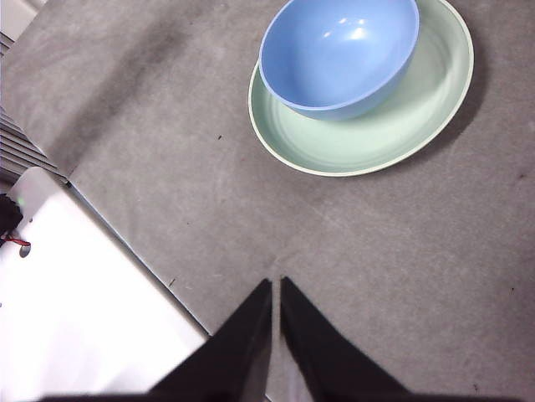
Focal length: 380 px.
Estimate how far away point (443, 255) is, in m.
0.28
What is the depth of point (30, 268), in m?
0.45
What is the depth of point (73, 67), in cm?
55.2
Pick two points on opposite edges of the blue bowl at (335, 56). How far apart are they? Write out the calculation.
Real size ≈ 13.1 cm
Edges: (260, 59), (410, 59)
Size in the image = 410 - 260 = 150 px
